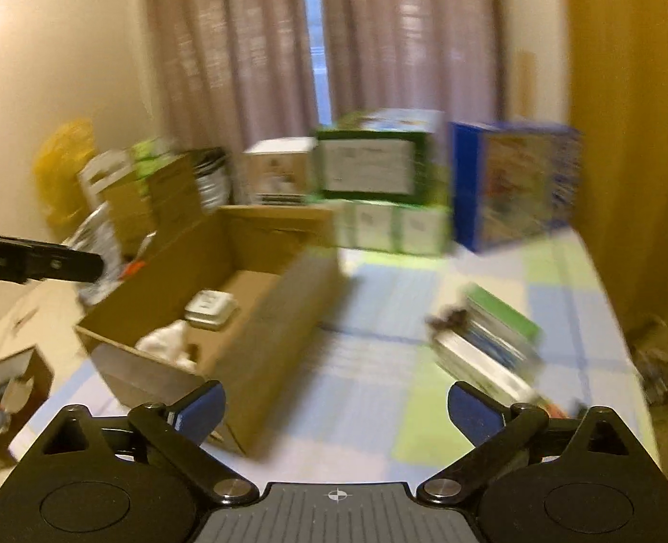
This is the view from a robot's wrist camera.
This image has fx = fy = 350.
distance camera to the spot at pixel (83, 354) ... 891 mm
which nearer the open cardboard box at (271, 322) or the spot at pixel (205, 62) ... The open cardboard box at (271, 322)
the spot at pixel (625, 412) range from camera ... 297 mm
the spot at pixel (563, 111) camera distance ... 608 mm
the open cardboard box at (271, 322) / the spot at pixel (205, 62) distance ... 1789 mm
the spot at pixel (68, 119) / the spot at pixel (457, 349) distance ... 1976 mm
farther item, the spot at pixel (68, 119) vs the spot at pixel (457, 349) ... The spot at pixel (68, 119)
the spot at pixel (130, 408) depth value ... 379 mm
